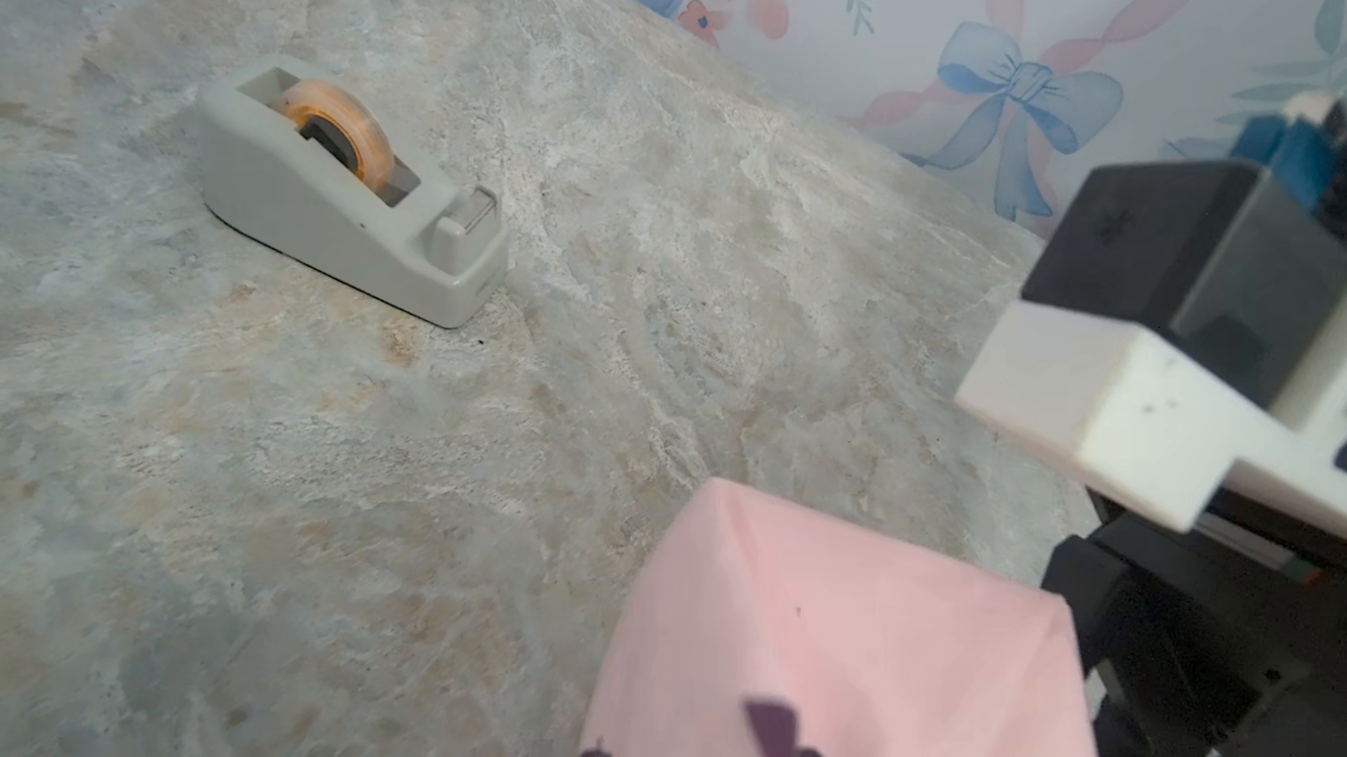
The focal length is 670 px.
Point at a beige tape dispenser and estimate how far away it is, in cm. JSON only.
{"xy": [346, 195], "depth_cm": 26.4}
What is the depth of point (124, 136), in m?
0.29
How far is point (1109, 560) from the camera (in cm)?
15.6
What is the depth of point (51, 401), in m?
0.22
